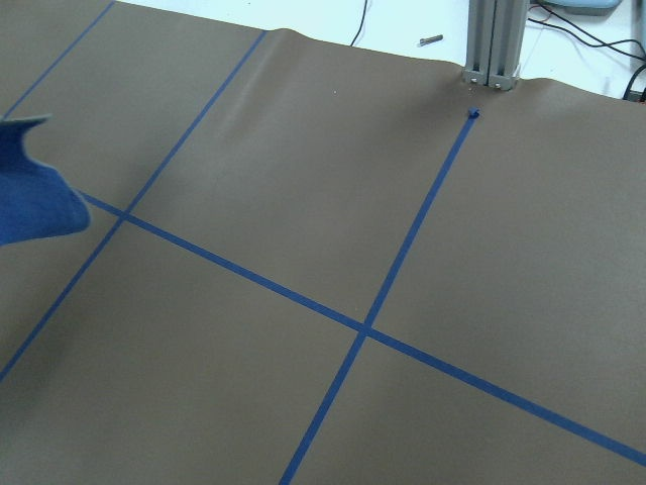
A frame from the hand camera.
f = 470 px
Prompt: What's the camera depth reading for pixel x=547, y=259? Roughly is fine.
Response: 510 millimeters

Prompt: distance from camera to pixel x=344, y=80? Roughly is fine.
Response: 710 millimeters

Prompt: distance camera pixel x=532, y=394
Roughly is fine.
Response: 452 millimeters

